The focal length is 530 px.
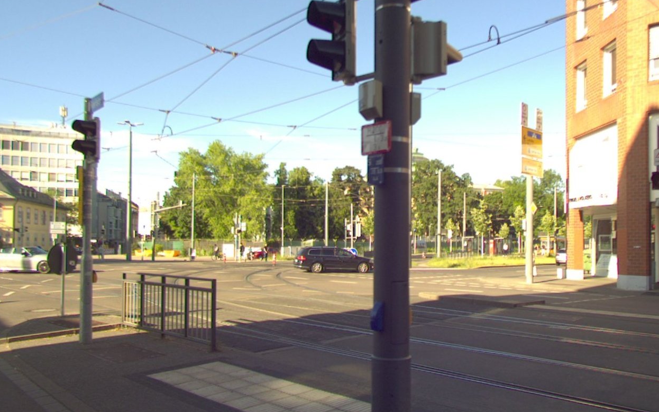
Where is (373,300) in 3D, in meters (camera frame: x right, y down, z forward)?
(1.26, 2.56, 14.59)

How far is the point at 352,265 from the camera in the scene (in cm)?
2950

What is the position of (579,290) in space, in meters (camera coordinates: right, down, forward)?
(9.74, 3.18, 19.67)

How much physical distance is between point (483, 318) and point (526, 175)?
1247 cm

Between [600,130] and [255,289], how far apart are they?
16.1m

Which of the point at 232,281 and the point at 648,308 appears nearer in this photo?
the point at 648,308

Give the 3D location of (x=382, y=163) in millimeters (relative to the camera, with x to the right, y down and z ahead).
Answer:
(346, -261, 3388)

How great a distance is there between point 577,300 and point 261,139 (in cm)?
1559

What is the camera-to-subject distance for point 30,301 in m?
14.4

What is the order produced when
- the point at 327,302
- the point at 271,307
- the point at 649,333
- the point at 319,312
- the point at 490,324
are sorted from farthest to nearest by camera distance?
the point at 327,302, the point at 271,307, the point at 319,312, the point at 490,324, the point at 649,333

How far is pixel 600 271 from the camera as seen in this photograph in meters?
26.7

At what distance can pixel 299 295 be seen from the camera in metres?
15.7

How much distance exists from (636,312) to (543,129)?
1231 centimetres

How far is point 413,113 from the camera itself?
11.5 feet

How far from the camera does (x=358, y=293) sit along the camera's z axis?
16686 mm

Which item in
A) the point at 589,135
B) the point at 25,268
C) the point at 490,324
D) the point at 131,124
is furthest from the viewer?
the point at 131,124

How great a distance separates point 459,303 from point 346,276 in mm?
14356

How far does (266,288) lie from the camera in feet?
61.4

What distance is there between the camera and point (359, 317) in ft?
36.3

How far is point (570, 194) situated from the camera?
76.2ft

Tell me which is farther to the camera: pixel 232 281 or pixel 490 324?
pixel 232 281

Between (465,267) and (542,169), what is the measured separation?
56.1 feet

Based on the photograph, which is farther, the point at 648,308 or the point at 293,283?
the point at 293,283
